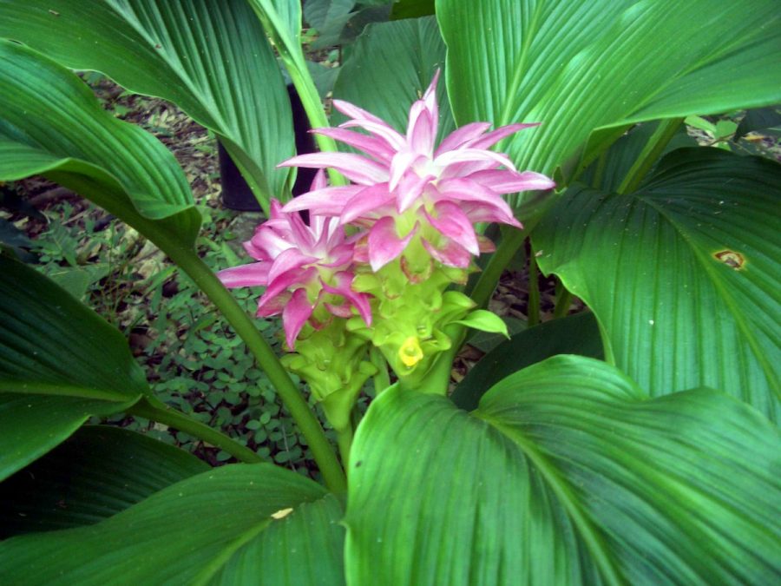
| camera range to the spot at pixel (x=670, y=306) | 52.5cm |
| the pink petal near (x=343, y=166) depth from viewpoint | 52.3cm |
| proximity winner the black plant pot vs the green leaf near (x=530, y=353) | the green leaf |
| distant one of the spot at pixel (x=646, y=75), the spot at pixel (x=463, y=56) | the spot at pixel (x=463, y=56) |
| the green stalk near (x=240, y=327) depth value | 60.7cm |
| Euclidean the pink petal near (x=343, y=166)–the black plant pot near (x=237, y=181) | 62.7cm |
